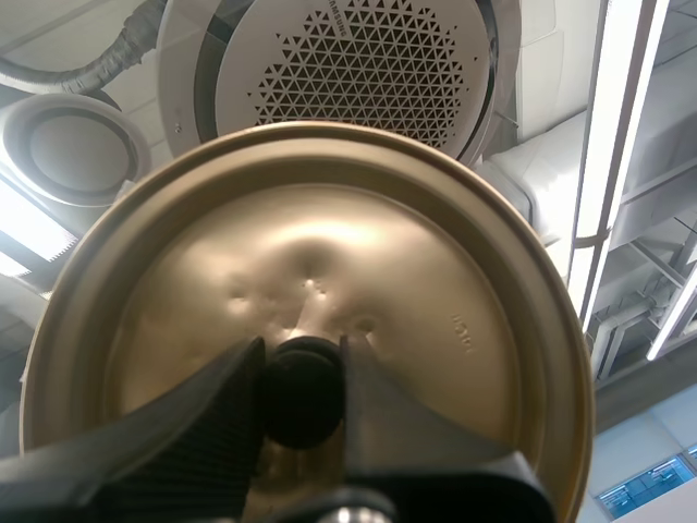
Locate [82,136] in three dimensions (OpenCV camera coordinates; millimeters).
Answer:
(-634, -286, 969)

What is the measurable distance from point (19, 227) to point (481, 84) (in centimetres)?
124.5

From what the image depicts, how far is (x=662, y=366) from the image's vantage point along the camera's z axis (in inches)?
178.02

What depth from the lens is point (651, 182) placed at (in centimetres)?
204.6

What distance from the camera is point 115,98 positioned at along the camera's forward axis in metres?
1.210

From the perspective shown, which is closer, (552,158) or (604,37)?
(604,37)

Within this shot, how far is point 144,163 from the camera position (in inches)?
41.64

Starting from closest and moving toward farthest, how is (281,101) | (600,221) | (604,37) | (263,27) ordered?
(263,27)
(281,101)
(604,37)
(600,221)

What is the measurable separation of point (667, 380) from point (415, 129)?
4.838 metres

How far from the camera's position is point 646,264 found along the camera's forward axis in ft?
11.841

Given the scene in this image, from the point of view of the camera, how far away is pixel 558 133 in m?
2.023

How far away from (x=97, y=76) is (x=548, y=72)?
4.987 feet

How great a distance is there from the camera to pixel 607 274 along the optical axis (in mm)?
3480

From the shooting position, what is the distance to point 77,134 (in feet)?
3.160

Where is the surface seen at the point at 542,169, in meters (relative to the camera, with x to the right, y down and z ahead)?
(0.851, -0.415, 1.925)

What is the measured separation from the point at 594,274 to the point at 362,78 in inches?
67.48

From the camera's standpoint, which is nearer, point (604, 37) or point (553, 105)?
point (604, 37)

